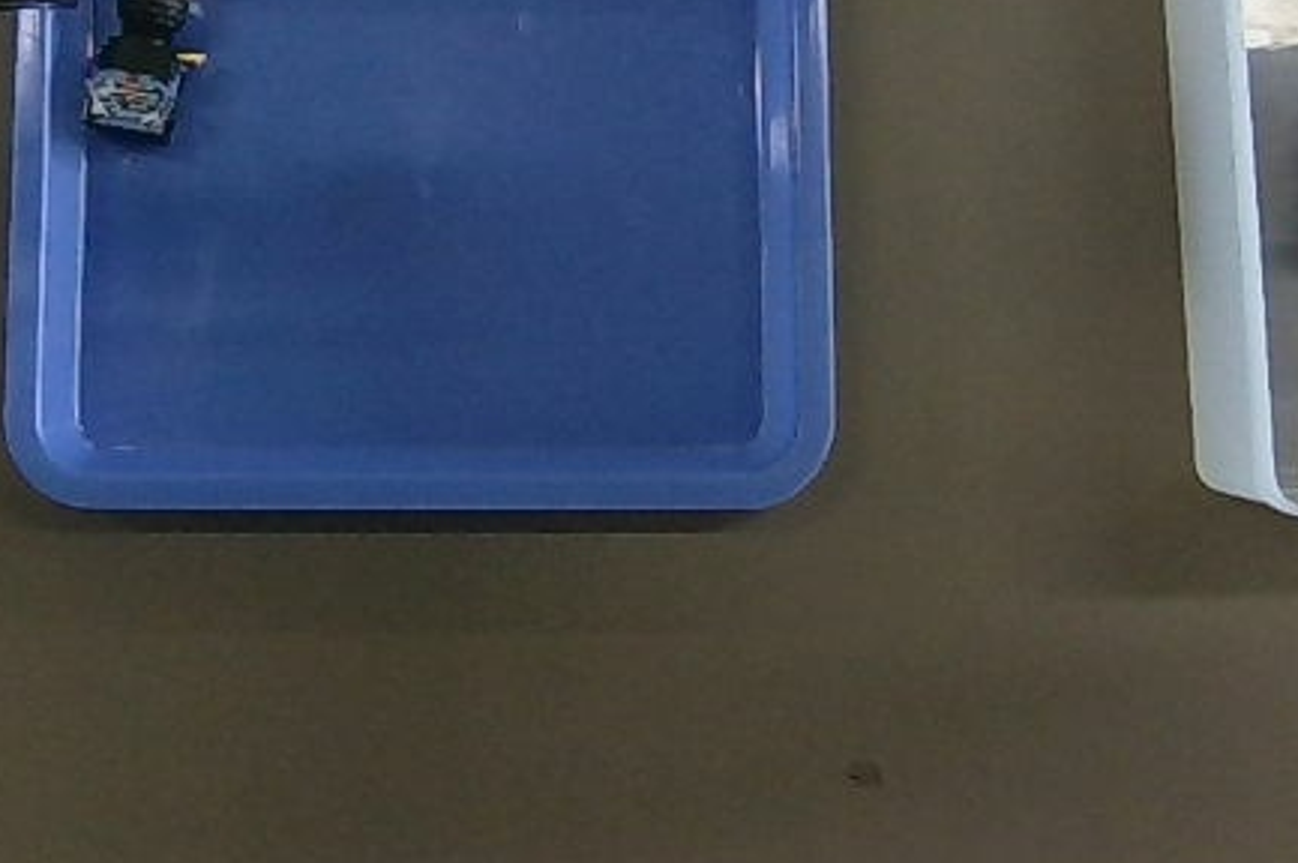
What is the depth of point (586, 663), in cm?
85.4
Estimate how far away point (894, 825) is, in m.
0.850
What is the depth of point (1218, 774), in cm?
85.2
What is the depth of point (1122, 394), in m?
0.872
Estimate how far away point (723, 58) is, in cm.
88.8
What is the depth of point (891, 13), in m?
0.893
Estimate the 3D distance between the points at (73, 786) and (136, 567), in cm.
9.3
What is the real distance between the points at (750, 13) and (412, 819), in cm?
36.9
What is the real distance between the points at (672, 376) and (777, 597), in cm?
10.2
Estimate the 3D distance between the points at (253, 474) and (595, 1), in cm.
24.9
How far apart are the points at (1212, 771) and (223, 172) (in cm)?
48.5
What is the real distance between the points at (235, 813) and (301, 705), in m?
0.051
